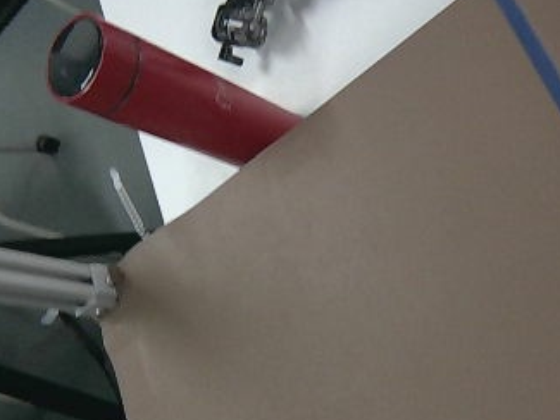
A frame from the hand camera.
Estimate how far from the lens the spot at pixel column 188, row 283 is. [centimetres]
61.9
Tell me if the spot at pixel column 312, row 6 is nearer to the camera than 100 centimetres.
Yep.
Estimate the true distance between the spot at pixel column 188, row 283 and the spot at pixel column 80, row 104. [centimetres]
17.5
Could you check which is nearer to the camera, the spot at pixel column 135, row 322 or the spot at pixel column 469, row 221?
spot at pixel column 469, row 221
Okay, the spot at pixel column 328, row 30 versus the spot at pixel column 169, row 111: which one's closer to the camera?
spot at pixel column 169, row 111
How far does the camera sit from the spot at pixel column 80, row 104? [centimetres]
50.2
